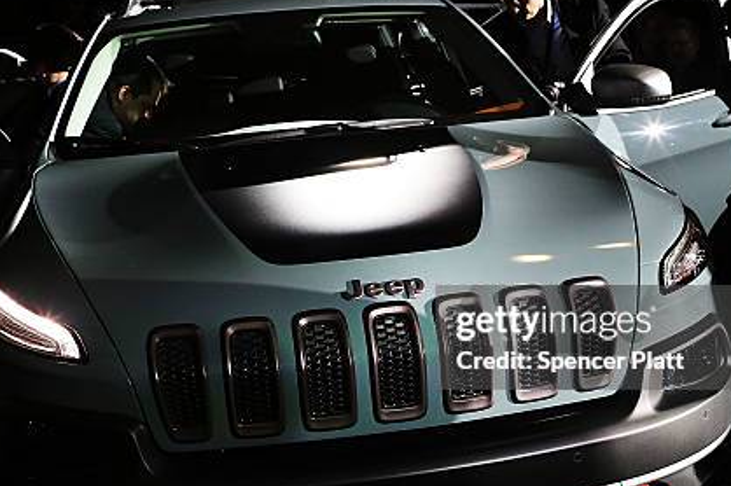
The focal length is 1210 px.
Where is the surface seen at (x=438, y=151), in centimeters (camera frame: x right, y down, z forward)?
(19, -24, 321)

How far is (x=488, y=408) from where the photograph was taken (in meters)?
2.59

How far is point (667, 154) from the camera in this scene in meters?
4.52

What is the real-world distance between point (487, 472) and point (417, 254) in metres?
0.49

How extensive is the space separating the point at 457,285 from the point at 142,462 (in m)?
0.76

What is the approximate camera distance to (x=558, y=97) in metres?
4.32

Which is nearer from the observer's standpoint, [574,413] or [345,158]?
[574,413]

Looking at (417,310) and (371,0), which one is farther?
(371,0)

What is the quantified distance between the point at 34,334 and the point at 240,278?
19.0 inches

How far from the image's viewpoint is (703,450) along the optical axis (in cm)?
271

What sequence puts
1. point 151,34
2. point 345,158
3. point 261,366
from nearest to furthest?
point 261,366 → point 345,158 → point 151,34

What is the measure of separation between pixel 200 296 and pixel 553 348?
2.52ft

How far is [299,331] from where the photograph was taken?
2.52m

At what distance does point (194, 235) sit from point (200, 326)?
12.4 inches

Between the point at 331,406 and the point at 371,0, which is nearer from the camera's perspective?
the point at 331,406

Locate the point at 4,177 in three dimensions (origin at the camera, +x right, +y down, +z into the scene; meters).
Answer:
(-1.28, -0.23, 4.23)

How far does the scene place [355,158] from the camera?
3.16 meters

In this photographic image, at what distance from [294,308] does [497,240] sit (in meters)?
0.50

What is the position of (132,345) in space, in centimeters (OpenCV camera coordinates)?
(-49, 22, 254)

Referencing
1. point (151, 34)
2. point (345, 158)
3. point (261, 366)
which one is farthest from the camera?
point (151, 34)

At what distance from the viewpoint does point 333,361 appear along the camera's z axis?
253 cm

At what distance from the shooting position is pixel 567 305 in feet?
8.63

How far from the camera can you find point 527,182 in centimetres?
299
